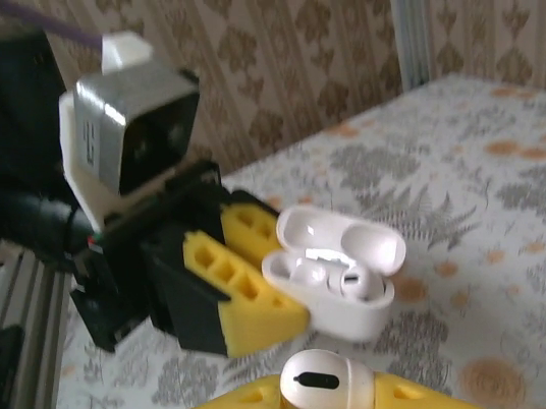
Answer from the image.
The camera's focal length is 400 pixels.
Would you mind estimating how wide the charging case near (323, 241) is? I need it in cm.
5.9 cm
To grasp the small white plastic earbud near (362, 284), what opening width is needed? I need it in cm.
1.7 cm
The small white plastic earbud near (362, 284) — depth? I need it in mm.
159 mm
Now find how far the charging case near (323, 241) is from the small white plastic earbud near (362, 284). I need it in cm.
3.2 cm
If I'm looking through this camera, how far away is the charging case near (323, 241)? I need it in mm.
182 mm
